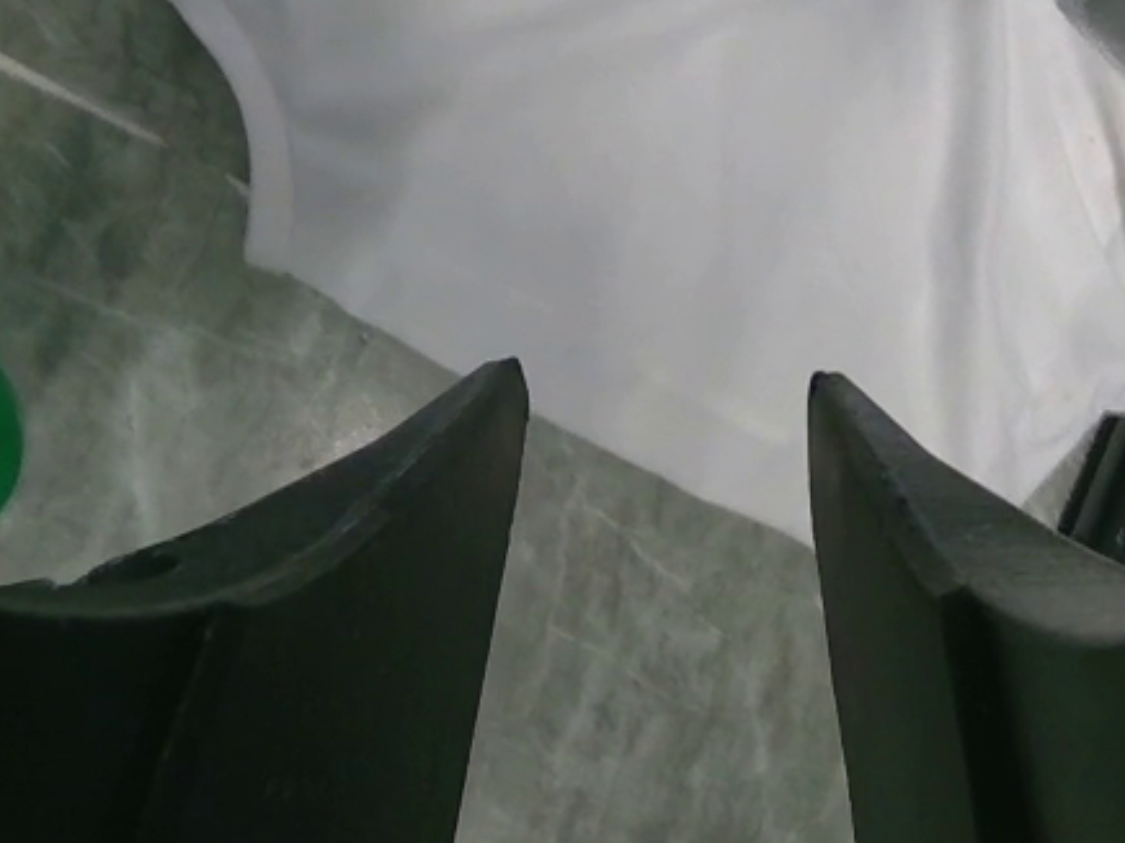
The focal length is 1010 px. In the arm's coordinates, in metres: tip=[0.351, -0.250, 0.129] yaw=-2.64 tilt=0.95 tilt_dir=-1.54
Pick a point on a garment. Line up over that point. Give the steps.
Garment: at (669, 99)
Where the gripper would land: (439, 314)
Offset right in the image ≈ 0.066 m
Offset up in the image ≈ 0.055 m
Image right, in the arm's axes = (cos(yaw), sin(yaw)) = (cos(-2.64), sin(-2.64)) = (-0.877, -0.481)
Image up, in the arm's axes = (-sin(yaw), cos(yaw)) = (0.481, -0.877)
Move = offset right × image right + offset up × image up = 0.066 × (-0.877, -0.481) + 0.055 × (0.481, -0.877) = (-0.031, -0.080) m
Target = tip + move = (0.351, -0.250) + (-0.031, -0.080) = (0.320, -0.330) m
Distance to move = √((-0.031)² + (-0.080)²) = 0.086 m
Lined up before the move (within 0.02 m)? 0.086 ≥ 0.02, so no
